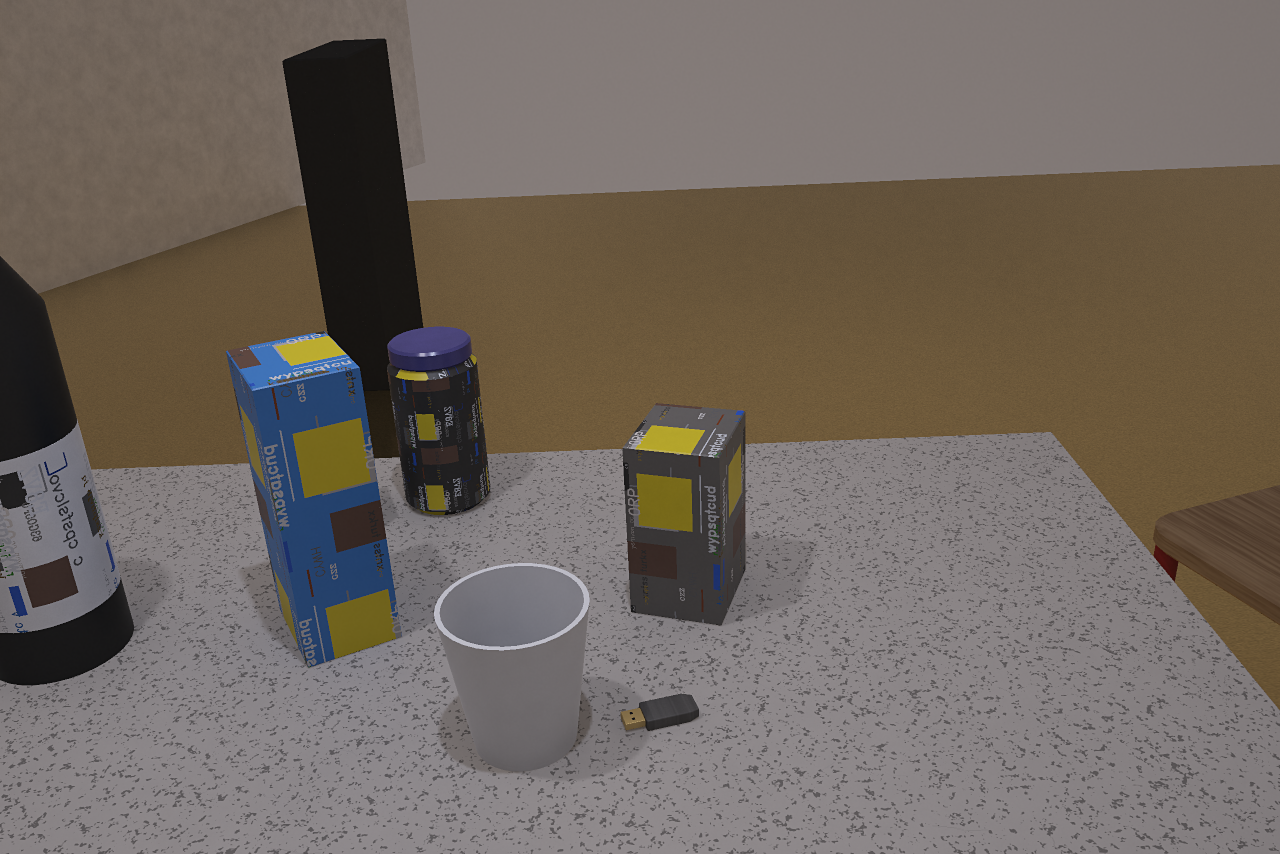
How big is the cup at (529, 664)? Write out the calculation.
Real size ≈ 11.2 cm
Edge pixels: (498, 566), (559, 758)
Apparent size = √((559 - 498)² + (758 - 566)²) = 201 px
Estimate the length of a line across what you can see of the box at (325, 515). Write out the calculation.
Real size ≈ 20.6 cm
Edge pixels: (288, 338), (354, 652)
Apparent size = √((354 - 288)² + (652 - 338)²) = 321 px
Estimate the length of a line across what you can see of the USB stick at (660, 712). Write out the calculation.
Real size ≈ 4.4 cm
Edge pixels: (622, 721), (696, 705)
Apparent size = √((696 - 622)² + (721 - 705)²) = 76 px
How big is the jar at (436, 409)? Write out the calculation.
Real size ≈ 14.8 cm
Edge pixels: (427, 327), (448, 514)
Apparent size = √((448 - 427)² + (514 - 327)²) = 188 px
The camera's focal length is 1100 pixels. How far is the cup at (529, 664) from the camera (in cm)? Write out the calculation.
Distance from the camera = focal length · real size / apparent size = 1100 · 11.2 / 201 = 61.3 cm
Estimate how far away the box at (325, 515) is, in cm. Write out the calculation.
Distance from the camera = focal length · real size / apparent size = 1100 · 20.6 / 321 = 70.6 cm
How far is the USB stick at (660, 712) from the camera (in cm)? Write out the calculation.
Distance from the camera = focal length · real size / apparent size = 1100 · 4.4 / 76 = 63.7 cm
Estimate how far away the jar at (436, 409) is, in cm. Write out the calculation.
Distance from the camera = focal length · real size / apparent size = 1100 · 14.8 / 188 = 86.6 cm
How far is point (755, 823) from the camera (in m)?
0.570
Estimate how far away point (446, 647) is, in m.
0.586
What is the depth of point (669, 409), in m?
0.747
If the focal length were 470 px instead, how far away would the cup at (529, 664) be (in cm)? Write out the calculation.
Distance from the camera = focal length · real size / apparent size = 470 · 11.2 / 201 = 26.2 cm
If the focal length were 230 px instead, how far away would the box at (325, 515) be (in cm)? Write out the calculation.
Distance from the camera = focal length · real size / apparent size = 230 · 20.6 / 321 = 14.8 cm
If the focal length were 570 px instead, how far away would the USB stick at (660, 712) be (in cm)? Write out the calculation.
Distance from the camera = focal length · real size / apparent size = 570 · 4.4 / 76 = 33.0 cm
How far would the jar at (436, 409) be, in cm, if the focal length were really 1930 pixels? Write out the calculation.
Distance from the camera = focal length · real size / apparent size = 1930 · 14.8 / 188 = 151.9 cm
